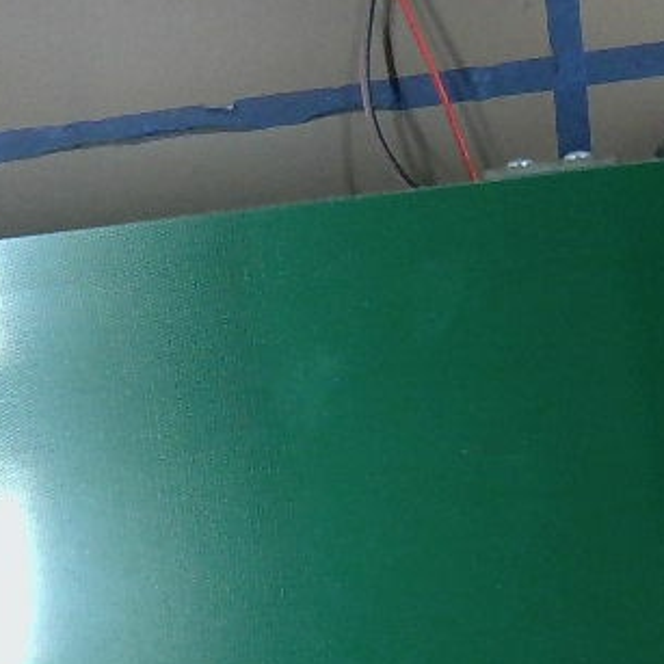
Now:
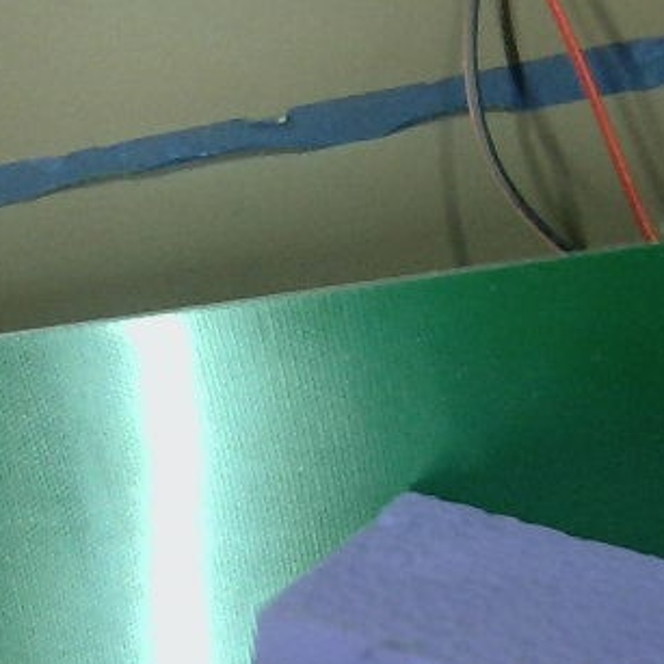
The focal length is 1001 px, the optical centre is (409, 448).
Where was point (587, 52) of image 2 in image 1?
[442, 73]
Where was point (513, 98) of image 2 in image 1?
[392, 101]
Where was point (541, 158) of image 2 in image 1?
[411, 142]
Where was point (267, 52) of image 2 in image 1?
[220, 60]
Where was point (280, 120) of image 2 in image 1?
[228, 107]
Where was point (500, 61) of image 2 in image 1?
[384, 76]
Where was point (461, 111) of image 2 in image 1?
[358, 108]
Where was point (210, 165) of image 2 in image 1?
[176, 137]
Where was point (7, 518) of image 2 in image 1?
[54, 356]
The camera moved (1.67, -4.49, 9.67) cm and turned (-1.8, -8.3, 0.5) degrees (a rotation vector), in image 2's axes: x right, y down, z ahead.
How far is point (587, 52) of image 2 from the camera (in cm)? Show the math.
Same point in image 1: (442, 73)
Lens distortion: small
Corrected for the turn = (442, 73) rotated by (1.8, 8.3, -0.5) degrees = (587, 30)
Disparity in y = 30 − 52 = -22 px
Pixels from centre = 30 − 448 = -418 px
Depth = (focal length × move down − pixels from centre × move ahead) ÷ disparity = (1001 × (-4.49) − (-418) × 9.67) ÷ (-22) = (-4494.49 − (-4042.06)) ÷ (-22) = -452.43 ÷ (-22) = 20.6 cm
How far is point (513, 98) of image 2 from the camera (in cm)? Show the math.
Same point in image 1: (392, 101)
Lens distortion: small
Corrected for the turn = (392, 101) rotated by (1.8, 8.3, -0.5) degrees = (535, 62)
Disparity in y = 62 − 98 = -36 px
Pixels from centre = 62 − 448 = -386 px
Depth = (focal length × move down − pixels from centre × move ahead) ÷ disparity = (1001 × (-4.49) − (-386) × 9.67) ÷ (-36) = (-4494.49 − (-3732.62)) ÷ (-36) = -761.87 ÷ (-36) = 21.2 cm
